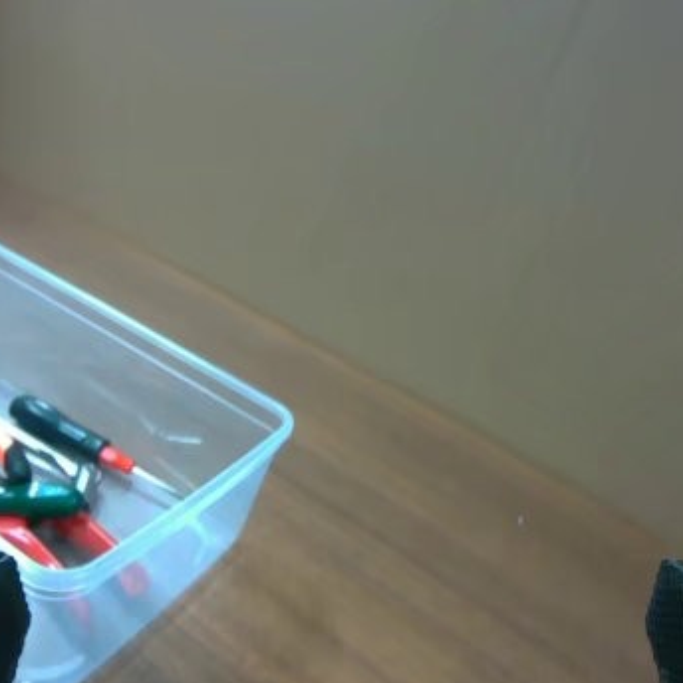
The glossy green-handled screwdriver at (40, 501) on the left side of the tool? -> Yes.
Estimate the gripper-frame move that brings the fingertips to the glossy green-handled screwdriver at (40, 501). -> Left: 16.9 centimetres, then down: 15.5 centimetres, then forward: 22.1 centimetres.
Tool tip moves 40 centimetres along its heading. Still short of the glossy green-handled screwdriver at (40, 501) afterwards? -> No.
